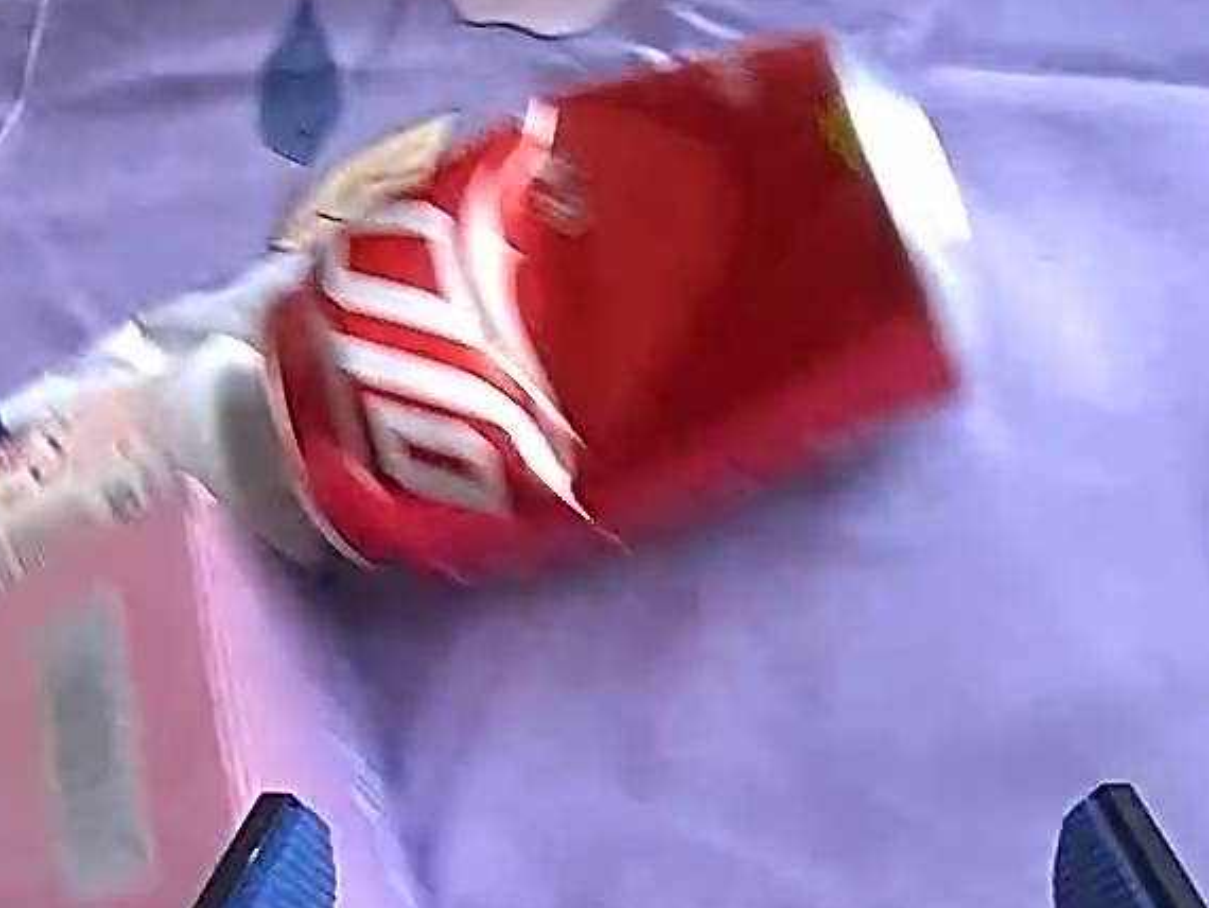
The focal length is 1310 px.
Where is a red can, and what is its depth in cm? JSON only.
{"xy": [660, 289], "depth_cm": 19.8}
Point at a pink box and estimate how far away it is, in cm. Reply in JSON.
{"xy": [81, 741], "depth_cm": 18.4}
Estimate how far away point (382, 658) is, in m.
0.238
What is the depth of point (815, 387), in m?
0.197
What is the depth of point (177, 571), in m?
0.194
